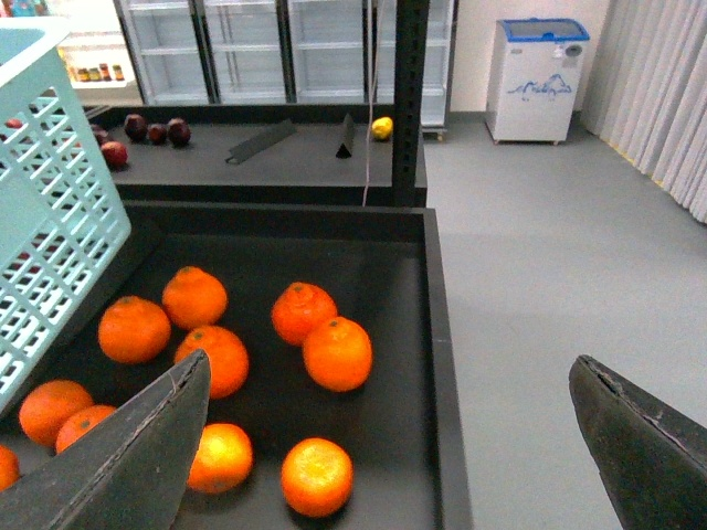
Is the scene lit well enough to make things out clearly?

Yes, the scene is evenly and brightly lit, and objects are easy to make out.

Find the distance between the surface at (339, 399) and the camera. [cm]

58.4 centimetres

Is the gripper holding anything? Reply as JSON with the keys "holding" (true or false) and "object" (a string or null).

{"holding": false, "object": null}

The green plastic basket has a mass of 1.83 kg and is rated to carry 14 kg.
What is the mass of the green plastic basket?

The green plastic basket has a mass of 1.83 kg.

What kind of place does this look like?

It looks like a shop or grocery store with display bins and empty shelving.

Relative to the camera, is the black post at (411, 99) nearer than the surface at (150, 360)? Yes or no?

no

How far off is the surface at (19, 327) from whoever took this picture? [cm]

35.6 centimetres

